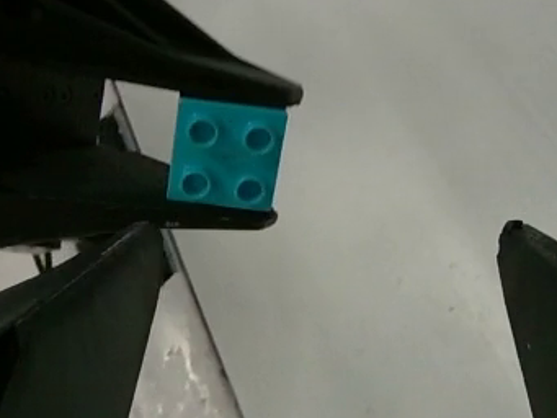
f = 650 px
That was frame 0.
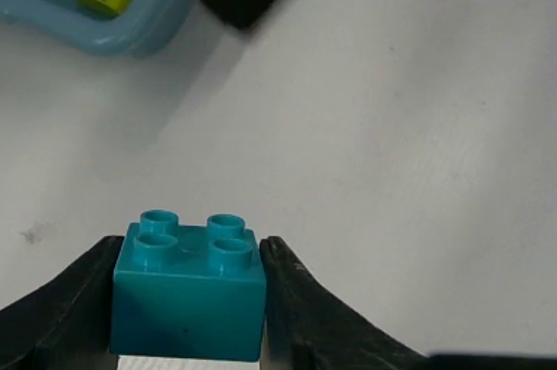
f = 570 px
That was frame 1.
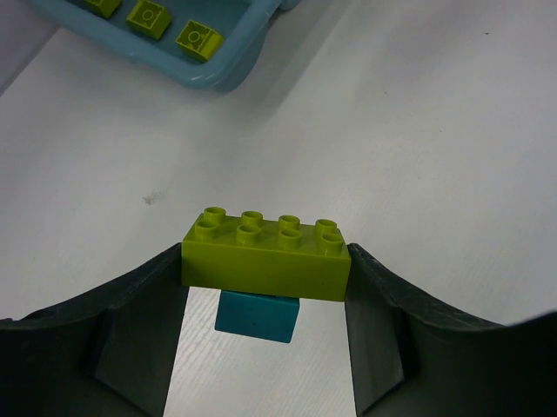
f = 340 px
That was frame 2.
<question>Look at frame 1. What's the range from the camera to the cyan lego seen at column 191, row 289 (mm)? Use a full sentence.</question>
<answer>From where the picture was taken, the cyan lego seen at column 191, row 289 is about 111mm away.</answer>
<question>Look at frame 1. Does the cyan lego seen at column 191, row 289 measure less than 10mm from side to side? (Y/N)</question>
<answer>N.</answer>
